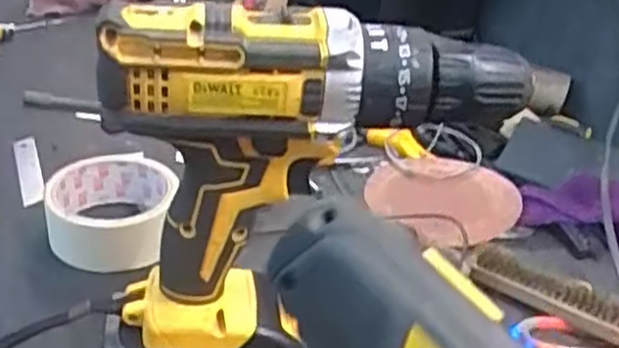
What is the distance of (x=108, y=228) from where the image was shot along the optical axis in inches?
18.91

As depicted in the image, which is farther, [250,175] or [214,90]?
[250,175]

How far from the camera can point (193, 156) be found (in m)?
0.36

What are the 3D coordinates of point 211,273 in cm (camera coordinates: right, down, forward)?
(-5.0, 5.1, 38.9)

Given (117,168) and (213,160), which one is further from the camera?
(117,168)

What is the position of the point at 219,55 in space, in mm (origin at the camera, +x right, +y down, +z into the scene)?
(-38, -50, 326)

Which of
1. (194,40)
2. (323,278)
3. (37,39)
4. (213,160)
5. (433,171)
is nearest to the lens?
(323,278)

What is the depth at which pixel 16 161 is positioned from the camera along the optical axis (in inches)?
23.69

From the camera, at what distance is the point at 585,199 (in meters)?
0.61

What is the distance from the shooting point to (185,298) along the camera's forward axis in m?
0.40

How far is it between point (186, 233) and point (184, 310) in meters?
0.05

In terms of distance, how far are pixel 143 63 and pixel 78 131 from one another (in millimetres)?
409

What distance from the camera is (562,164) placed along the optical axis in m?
0.65

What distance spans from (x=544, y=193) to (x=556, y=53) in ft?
0.68

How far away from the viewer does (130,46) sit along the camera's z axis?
317 millimetres

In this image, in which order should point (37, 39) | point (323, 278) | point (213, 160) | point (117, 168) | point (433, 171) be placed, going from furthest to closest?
point (37, 39) > point (433, 171) > point (117, 168) > point (213, 160) > point (323, 278)

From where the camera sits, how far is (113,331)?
41.4 centimetres

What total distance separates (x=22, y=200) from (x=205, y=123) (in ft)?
0.95

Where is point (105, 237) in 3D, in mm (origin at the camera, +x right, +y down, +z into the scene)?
(-131, 41, 483)

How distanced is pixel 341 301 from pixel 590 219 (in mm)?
456

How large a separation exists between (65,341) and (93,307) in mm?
31

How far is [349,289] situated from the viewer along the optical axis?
176 millimetres
